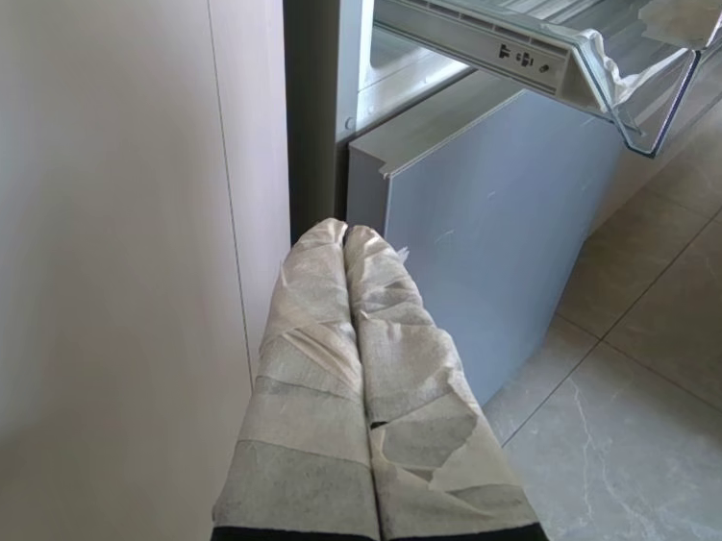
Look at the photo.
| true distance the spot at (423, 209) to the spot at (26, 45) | 37.7 centimeters |
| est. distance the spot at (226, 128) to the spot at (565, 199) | 61.5 centimeters |
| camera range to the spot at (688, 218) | 177.3 centimeters |
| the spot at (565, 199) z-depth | 95.4 centimeters |
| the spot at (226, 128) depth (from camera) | 48.2 centimeters |
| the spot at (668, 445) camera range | 130.1 centimeters |
